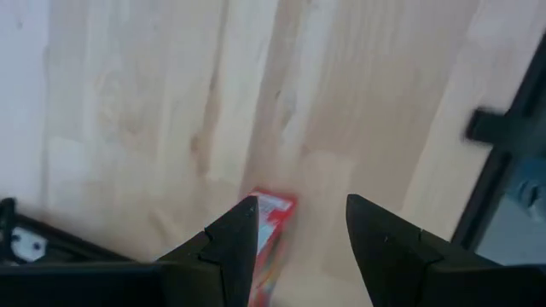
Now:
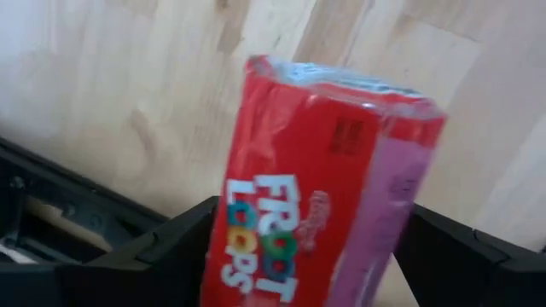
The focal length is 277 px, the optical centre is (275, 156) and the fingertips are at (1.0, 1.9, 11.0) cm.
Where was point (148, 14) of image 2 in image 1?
[152, 156]
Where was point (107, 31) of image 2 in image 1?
[128, 165]
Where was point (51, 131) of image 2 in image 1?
[101, 227]
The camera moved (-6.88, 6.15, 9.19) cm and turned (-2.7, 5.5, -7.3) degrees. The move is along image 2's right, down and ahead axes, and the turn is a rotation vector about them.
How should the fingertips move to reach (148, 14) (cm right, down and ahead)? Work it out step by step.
In image 1: (152, 156)
Lens distortion: small
Corrected for the turn = (152, 156) rotated by (2.7, -5.5, 7.3) degrees = (120, 124)
Parallax in y = 124 − 14 = 110 px
Pixels from centre = 124 − 156 = -32 px
Depth = (focal length × move down − pixels from centre × move ahead) / parallax = (277 × 6.15 − (-32) × 9.19) / 110 = (1703.55 − (-294.08)) / 110 = 1997.63 / 110 = 18.2 cm
Right of the camera ≈ -8.4 cm
Down from the camera ≈ -9.5 cm
From the fingertips = (right, down, depth) − fingertips = (-8.4, -9.5, 18.2) − (1.0, 1.9, 11.0) = (-9.4, -11.4, 7.2) cm
Would closing now pinch that exact spot? no
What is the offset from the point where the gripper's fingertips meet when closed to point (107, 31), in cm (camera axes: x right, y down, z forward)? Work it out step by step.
In image 1: (128, 165)
Lens distortion: small
Corrected for the turn = (128, 165) rotated by (2.7, -5.5, 7.3) degrees = (93, 130)
Parallax in y = 130 − 31 = 99 px
Pixels from centre = 130 − 156 = -26 px
Depth = (focal length × move down − pixels from centre × move ahead) / parallax = (277 × 6.15 − (-26) × 9.19) / 99 = (1703.55 − (-238.94)) / 99 = 1942.49 / 99 = 19.6 cm
Right of the camera ≈ -12.1 cm
Down from the camera ≈ -9.0 cm
From the fingertips = (right, down, depth) − fingertips = (-12.1, -9.0, 19.6) − (1.0, 1.9, 11.0) = (-13.1, -10.9, 8.6) cm
Would closing now pinch that exact spot? no
